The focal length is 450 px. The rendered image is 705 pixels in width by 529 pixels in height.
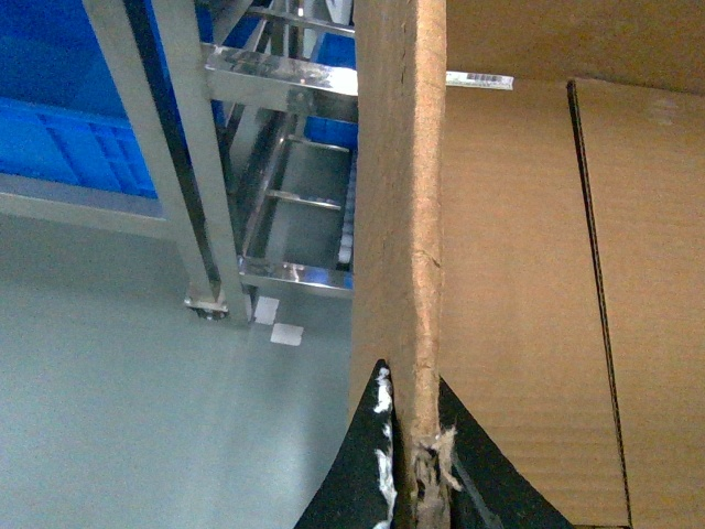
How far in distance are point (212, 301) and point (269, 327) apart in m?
0.16

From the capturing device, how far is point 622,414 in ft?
0.81

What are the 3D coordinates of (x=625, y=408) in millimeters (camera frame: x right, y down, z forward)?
(148, 75, 249)

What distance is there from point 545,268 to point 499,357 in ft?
0.21

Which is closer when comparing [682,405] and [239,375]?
[682,405]

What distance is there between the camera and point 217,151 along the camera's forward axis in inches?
20.54

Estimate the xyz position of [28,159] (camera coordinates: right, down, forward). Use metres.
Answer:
(-0.483, -0.169, 0.637)

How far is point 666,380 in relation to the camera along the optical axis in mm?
256

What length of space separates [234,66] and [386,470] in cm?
44.9

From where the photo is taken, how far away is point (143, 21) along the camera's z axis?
410 mm

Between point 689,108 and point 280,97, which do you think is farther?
point 280,97

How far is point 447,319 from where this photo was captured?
25.9cm

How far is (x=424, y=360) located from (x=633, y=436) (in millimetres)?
237

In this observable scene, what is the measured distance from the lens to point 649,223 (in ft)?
0.93

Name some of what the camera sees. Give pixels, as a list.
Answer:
- roller rack (274, 177)

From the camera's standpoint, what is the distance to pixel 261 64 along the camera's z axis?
1.423 feet

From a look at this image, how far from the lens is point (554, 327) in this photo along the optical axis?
0.857ft

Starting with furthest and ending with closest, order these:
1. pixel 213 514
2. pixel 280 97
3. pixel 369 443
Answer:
1. pixel 213 514
2. pixel 280 97
3. pixel 369 443
